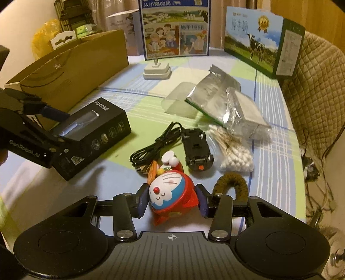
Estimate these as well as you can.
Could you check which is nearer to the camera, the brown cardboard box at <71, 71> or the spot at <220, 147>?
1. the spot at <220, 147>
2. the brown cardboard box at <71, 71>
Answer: 1. the spot at <220, 147>
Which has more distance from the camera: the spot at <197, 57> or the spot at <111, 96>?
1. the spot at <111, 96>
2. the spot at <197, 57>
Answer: 2. the spot at <197, 57>
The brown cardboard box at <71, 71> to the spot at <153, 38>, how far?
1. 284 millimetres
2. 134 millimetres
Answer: 1. 284 millimetres
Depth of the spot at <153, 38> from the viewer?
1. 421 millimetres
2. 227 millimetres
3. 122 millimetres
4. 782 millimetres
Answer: 1. 421 millimetres
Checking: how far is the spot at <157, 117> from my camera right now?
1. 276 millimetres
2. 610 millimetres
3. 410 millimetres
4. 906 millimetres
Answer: 1. 276 millimetres
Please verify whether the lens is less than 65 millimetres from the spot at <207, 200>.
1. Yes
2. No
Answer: 2. No
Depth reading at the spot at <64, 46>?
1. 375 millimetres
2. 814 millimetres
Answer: 1. 375 millimetres
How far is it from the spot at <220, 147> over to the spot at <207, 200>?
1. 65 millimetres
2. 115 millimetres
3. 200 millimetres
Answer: 2. 115 millimetres
